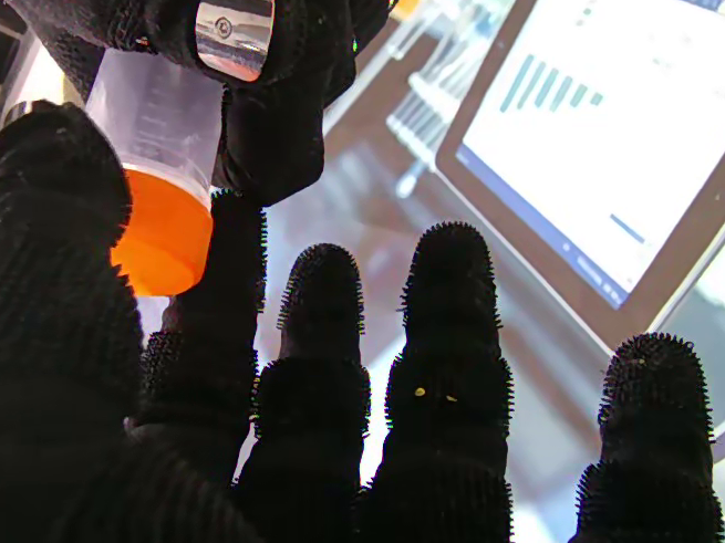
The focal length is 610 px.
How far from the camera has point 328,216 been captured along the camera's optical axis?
100.1 cm

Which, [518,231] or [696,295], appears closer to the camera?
[696,295]

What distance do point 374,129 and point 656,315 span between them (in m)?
0.521

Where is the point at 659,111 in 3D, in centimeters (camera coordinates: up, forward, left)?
(17.3, 70.1, -31.5)

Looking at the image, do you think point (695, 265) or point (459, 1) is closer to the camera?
point (695, 265)

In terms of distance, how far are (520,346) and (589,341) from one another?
0.248 ft

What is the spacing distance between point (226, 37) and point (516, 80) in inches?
31.64

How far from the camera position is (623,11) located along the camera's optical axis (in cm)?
76.7

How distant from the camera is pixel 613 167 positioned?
0.713 meters

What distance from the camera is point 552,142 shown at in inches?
30.46

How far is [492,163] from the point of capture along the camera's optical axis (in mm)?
822

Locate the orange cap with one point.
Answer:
(165,233)

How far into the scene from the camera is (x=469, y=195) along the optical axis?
2.725 feet

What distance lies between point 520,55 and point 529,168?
174 mm

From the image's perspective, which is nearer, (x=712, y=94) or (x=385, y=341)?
(x=712, y=94)

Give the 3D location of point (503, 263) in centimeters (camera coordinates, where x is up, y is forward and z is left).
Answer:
(1.0, 76.6, -16.6)

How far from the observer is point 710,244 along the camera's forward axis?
0.627 metres

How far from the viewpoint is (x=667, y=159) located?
0.679m
